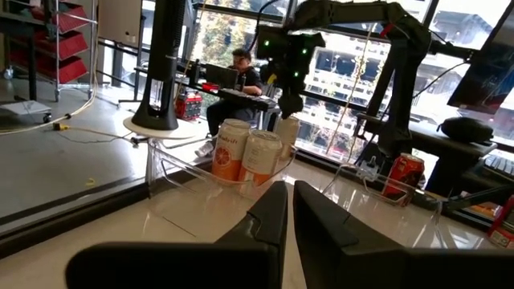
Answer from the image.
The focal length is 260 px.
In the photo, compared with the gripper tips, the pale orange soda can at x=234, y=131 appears higher.
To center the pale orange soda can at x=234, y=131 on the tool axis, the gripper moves 0.055 m to the left and 0.077 m down.
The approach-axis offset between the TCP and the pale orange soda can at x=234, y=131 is 0.351 m.
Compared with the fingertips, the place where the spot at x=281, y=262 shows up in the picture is lower.
